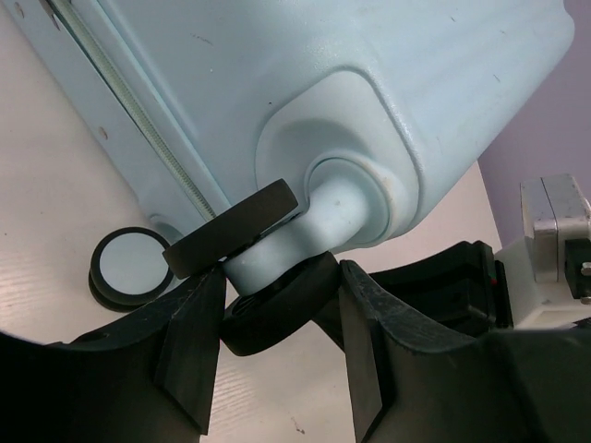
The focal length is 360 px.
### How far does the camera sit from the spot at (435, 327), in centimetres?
7.9 centimetres

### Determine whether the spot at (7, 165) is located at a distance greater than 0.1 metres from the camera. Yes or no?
Yes

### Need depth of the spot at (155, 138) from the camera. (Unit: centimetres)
21.9 centimetres

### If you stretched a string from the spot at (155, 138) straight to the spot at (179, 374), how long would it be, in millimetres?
171 millimetres

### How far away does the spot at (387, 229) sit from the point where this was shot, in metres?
0.152 metres

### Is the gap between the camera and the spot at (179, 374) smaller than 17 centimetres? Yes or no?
Yes

